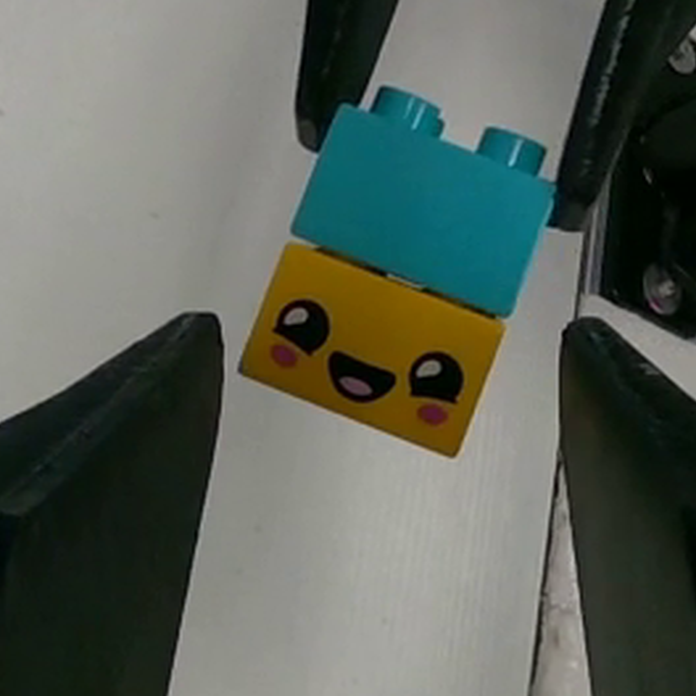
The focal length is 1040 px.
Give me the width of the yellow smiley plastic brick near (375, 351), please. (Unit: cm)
1.9
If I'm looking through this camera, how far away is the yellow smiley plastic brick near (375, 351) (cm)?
13.4
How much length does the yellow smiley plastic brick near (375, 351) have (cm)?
3.1
